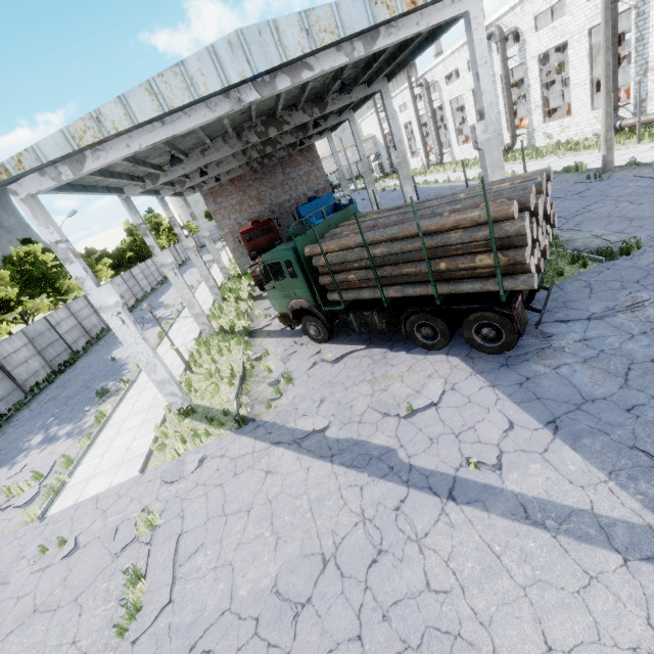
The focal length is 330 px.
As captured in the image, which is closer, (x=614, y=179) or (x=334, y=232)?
(x=334, y=232)

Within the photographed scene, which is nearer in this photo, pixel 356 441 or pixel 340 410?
pixel 356 441

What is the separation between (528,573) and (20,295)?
3898 cm

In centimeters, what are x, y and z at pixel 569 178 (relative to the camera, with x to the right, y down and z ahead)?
(1357, -831, 1828)

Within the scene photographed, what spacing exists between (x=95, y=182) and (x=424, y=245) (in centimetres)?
1216

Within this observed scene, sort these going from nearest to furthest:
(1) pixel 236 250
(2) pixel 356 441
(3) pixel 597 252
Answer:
(2) pixel 356 441
(3) pixel 597 252
(1) pixel 236 250

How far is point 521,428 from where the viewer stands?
6.09 m

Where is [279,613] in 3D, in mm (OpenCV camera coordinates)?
(-711, 4287, 4891)

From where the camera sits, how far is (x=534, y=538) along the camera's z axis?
4.56m

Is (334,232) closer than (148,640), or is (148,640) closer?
(148,640)

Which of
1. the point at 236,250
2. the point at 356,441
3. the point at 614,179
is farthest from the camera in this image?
the point at 236,250

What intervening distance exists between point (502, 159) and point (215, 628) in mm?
13653

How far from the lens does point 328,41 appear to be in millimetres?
8234

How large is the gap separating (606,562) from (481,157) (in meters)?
10.7

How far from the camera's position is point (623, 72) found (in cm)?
3416

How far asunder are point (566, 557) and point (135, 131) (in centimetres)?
1216

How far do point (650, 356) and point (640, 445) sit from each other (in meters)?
2.37

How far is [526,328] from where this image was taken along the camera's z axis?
840 centimetres

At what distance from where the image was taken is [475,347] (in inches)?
327

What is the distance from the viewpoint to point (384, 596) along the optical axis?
4629mm

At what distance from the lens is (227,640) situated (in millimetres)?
4891

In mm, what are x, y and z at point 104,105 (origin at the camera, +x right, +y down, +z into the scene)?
(-5334, -5309, 7848)

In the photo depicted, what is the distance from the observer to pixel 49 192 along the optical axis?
9531 mm
